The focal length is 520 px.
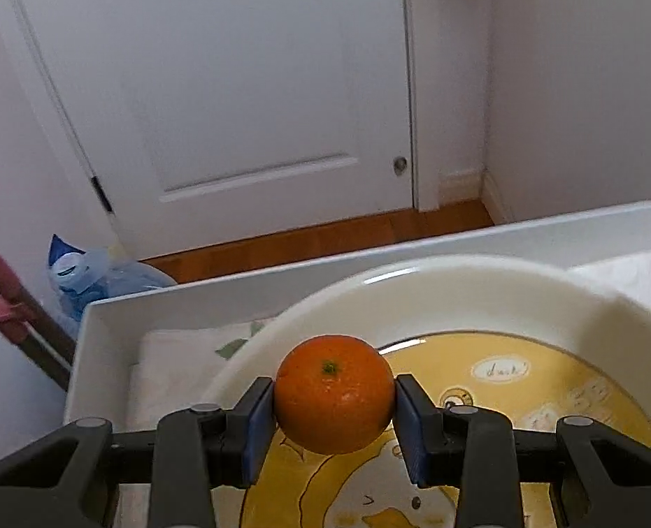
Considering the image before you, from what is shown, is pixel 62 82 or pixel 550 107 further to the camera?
pixel 62 82

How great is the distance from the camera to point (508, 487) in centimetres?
7.2

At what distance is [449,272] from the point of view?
0.652 feet

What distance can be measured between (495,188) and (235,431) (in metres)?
1.238

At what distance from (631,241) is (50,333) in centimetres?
39.7

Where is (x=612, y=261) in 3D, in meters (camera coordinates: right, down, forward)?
(0.138, -0.002, 0.225)

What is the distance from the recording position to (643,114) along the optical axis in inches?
22.85

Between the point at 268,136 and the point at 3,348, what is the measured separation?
716mm

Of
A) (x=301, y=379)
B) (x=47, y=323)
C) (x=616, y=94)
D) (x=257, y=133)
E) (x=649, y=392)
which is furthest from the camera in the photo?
(x=257, y=133)

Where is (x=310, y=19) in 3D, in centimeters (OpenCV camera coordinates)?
(-3.1, -48.7, 95.7)

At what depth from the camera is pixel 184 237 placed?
4.354 feet

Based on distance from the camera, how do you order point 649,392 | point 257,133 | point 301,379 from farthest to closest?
point 257,133, point 649,392, point 301,379

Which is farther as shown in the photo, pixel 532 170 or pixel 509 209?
pixel 509 209

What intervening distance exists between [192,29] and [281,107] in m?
0.263

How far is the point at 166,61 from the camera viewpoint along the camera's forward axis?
3.198 ft

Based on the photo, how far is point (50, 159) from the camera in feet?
3.441

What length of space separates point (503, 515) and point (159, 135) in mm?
1155

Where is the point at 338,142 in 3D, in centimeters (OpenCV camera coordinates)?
(3.0, -28.1, 118.7)

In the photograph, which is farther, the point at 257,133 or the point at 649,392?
the point at 257,133

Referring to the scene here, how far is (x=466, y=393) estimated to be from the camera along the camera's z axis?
0.191 meters

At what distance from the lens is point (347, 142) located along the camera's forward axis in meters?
1.190

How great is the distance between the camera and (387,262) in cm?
20.4

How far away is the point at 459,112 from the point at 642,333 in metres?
1.082
